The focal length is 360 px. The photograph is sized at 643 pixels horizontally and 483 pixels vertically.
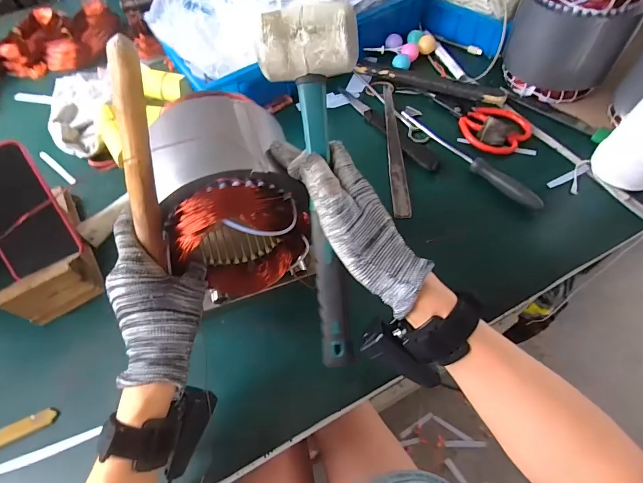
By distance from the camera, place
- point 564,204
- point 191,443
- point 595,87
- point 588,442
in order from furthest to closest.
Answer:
point 595,87, point 564,204, point 191,443, point 588,442

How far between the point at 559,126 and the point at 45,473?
766 mm

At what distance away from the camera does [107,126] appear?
1.860ft

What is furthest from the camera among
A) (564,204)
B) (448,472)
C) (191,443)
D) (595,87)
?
(448,472)

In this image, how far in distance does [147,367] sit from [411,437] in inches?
35.78

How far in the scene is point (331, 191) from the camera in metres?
0.263

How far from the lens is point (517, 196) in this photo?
46.5 centimetres

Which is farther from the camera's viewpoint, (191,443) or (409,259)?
(191,443)

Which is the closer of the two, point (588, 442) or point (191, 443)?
point (588, 442)

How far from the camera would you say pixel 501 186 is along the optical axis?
47.8 cm

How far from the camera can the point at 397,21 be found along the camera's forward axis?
0.640 metres

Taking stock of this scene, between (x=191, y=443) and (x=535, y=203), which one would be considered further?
(x=535, y=203)

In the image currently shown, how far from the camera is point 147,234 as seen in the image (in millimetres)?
283

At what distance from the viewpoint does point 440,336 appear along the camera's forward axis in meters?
0.257

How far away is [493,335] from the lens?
0.262 m

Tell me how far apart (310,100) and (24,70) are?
797 millimetres

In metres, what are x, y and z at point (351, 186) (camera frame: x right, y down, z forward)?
(0.023, -0.042, 0.274)

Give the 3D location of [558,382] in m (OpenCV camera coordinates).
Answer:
(0.174, 0.103, 0.261)

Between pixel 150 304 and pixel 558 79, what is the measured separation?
24.36 inches

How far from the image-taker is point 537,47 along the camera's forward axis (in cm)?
51.5

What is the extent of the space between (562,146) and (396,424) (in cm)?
81.7

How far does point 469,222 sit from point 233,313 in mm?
395

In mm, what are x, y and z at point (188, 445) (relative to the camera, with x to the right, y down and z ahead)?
(-118, 182, 317)
